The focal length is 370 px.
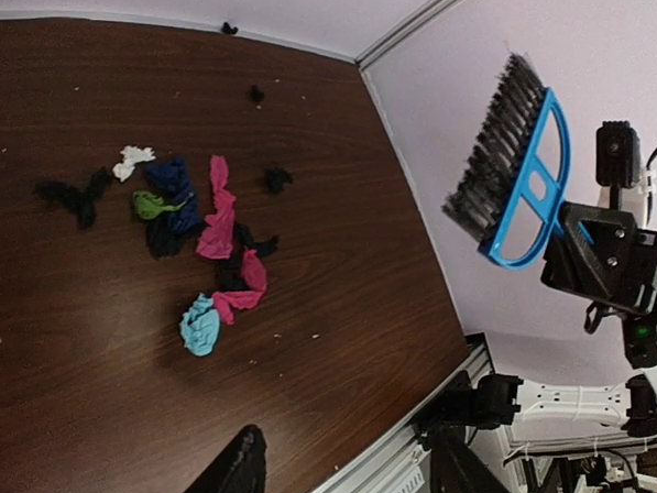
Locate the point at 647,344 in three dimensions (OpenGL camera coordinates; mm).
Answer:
(303, -93, -253)

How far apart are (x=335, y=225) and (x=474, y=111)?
39.3cm

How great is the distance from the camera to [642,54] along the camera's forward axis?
43.0 centimetres

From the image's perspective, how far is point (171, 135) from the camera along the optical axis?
0.439 meters

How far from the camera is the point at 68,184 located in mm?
335

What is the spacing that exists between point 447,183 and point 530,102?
2.029 feet

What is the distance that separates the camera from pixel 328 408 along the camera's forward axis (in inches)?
18.19

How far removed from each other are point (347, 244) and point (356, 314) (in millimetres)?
111

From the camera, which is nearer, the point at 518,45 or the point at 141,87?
the point at 141,87

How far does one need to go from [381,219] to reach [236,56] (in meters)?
0.386

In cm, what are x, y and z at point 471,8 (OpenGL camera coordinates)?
(29.8, 50.8, -63.6)

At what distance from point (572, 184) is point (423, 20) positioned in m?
0.476

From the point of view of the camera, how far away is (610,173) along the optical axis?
0.233 meters

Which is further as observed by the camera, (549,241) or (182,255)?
(182,255)

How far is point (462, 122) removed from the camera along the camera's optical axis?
0.712 m

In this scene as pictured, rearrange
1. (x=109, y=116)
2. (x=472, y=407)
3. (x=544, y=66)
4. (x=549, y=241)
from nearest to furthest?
(x=549, y=241) → (x=109, y=116) → (x=472, y=407) → (x=544, y=66)

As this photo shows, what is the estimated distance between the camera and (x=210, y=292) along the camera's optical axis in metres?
0.414

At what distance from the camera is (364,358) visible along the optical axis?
1.747 feet

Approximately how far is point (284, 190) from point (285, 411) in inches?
11.96

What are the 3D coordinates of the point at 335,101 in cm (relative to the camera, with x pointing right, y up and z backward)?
(1.1, 28.6, -69.6)

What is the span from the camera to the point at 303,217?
54.5cm

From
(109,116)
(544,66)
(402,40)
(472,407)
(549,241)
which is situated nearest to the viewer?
(549,241)
